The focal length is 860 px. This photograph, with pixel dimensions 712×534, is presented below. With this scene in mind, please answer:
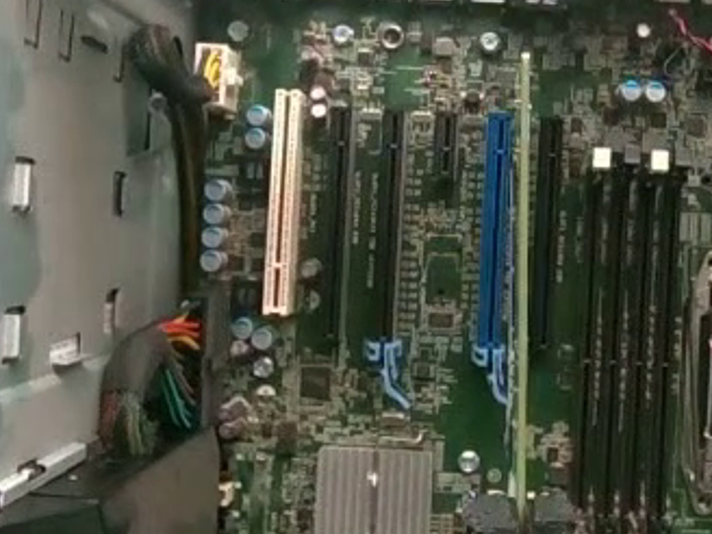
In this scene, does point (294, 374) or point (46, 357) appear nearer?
point (46, 357)

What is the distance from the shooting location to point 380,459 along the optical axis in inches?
13.22

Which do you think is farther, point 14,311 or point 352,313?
point 352,313

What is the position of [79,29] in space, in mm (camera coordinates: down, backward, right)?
(-69, -254, -79)

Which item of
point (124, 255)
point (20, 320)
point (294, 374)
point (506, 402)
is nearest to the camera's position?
point (20, 320)

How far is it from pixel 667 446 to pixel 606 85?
0.144 m

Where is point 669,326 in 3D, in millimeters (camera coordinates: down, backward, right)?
(24, -325, 123)

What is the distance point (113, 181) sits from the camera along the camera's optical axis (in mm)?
287

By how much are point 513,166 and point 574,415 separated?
0.101 metres

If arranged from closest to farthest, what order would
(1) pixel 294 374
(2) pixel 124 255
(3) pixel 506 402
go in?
(2) pixel 124 255 → (3) pixel 506 402 → (1) pixel 294 374

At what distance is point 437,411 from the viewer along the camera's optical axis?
1.114 feet

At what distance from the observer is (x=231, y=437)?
34.3 cm

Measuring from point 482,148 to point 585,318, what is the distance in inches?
3.06

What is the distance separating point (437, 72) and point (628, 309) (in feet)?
0.394

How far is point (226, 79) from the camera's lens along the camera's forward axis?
0.326 m

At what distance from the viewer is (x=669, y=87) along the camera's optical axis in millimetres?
322

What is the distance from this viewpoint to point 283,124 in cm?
32.9

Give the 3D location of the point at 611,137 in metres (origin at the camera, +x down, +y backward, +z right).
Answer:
(-0.051, -0.326, 0.101)

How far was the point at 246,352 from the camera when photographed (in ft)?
1.115

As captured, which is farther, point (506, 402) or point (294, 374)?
point (294, 374)

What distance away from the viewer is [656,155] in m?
0.305

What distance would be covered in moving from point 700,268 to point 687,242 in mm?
11
